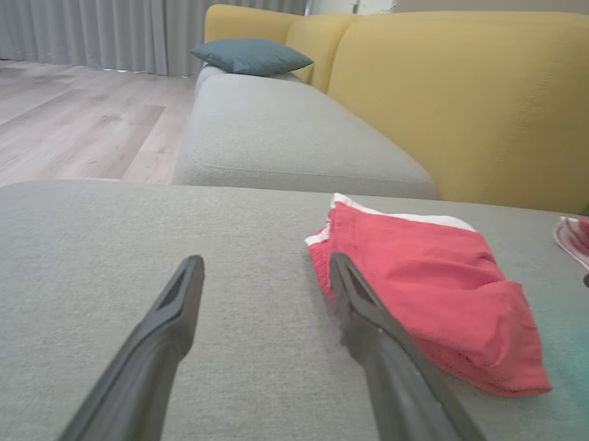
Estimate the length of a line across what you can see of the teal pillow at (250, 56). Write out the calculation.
True size ≈ 65.5 cm
Edges: (190, 51), (313, 62)
Size in pixels = √((313 − 190)² + (62 − 51)²) = 123 px
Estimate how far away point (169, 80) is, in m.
3.082
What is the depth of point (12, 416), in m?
0.166
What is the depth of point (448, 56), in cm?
73.2
